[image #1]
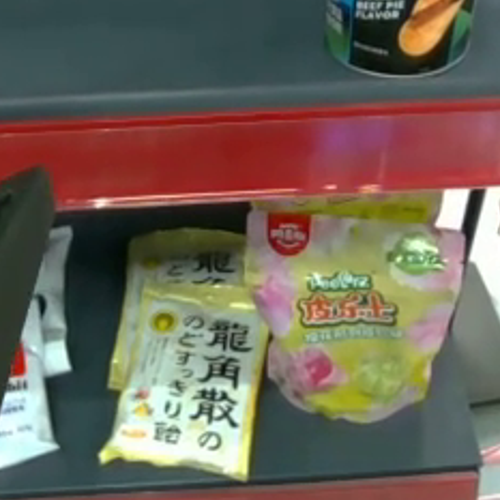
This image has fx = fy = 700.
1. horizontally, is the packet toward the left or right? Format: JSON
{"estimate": "right"}
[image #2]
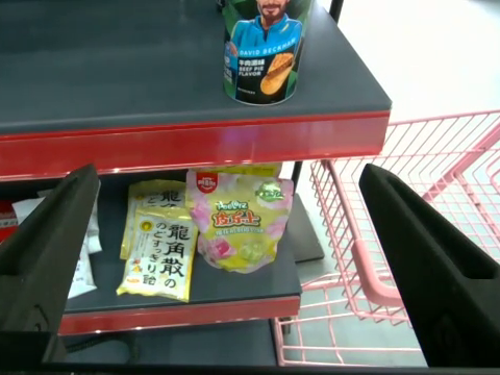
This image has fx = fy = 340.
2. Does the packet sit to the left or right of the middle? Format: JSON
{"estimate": "left"}
